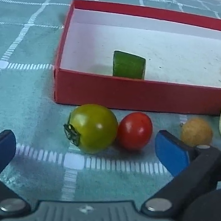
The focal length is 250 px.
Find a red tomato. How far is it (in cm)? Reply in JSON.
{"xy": [135, 130], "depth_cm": 16.6}
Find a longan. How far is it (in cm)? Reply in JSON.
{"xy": [196, 132], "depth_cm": 16.7}
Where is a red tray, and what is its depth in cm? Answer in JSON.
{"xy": [177, 94], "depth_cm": 19.4}
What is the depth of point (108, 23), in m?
0.357
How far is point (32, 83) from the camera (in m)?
0.228
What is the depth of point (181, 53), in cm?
30.8
